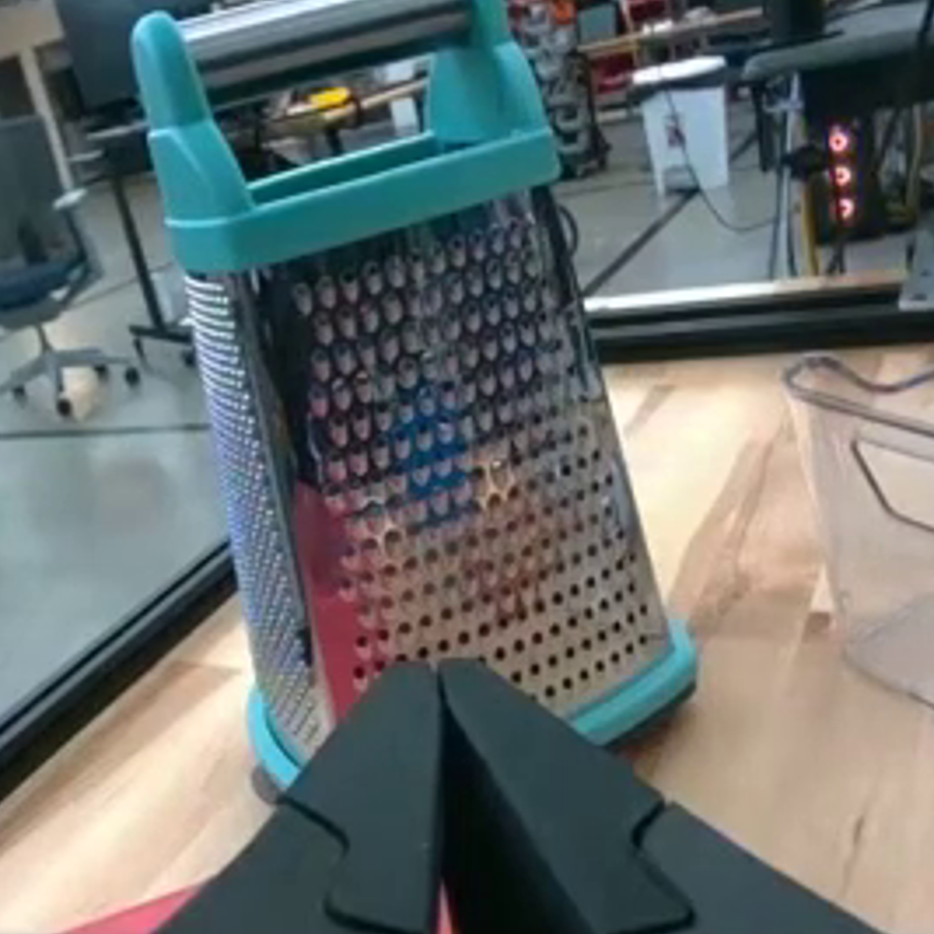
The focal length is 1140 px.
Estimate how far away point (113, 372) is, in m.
4.614
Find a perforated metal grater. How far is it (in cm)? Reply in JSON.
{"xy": [432, 508], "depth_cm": 33.4}
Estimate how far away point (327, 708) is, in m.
0.347
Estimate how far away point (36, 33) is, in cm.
512.0
